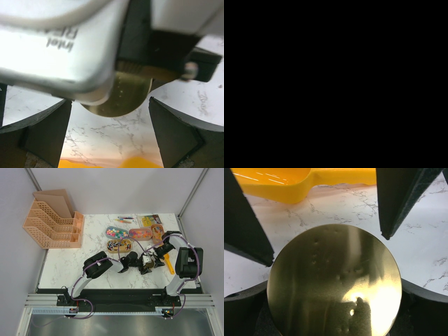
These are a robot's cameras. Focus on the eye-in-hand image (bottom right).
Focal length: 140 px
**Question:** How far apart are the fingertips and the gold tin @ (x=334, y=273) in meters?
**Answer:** 0.067 m

